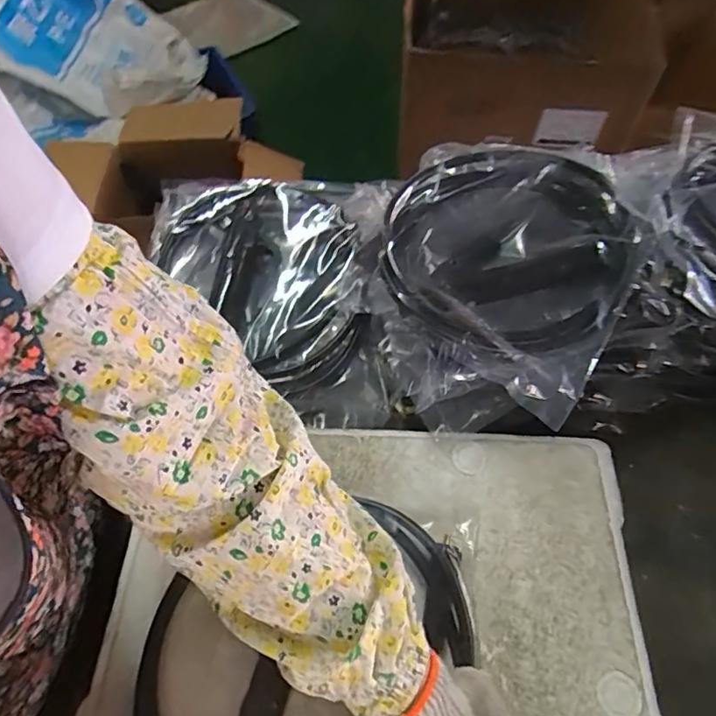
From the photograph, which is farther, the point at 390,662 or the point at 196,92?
the point at 196,92

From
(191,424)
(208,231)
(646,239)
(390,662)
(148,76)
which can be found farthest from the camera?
(148,76)

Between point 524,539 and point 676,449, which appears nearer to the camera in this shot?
point 524,539

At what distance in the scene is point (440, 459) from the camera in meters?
0.457

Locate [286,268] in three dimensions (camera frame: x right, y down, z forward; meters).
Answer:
(-0.073, -0.092, 0.544)

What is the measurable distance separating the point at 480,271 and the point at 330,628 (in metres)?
0.297

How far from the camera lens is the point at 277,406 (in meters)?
0.324

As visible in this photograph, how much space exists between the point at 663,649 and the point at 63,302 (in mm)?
521

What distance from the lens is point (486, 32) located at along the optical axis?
1.610 m

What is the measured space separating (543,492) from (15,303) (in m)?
0.393

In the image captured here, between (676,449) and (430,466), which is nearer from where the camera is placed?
(430,466)

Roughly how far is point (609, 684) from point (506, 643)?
0.243 ft

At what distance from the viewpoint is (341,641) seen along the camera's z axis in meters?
0.281

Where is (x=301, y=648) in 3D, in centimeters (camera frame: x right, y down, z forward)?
(-3.1, 15.9, 29.4)

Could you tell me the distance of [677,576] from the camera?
473 millimetres

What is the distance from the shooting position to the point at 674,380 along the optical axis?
53.2 centimetres

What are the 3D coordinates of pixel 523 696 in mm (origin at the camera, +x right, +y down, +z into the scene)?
(117, 238, 372)

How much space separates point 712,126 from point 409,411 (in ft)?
1.447

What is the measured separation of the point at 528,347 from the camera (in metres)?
0.414

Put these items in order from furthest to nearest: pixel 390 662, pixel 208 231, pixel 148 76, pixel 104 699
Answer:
1. pixel 148 76
2. pixel 208 231
3. pixel 104 699
4. pixel 390 662

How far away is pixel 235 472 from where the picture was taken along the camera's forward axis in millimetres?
268

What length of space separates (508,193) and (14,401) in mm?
443

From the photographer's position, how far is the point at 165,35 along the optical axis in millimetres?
1774
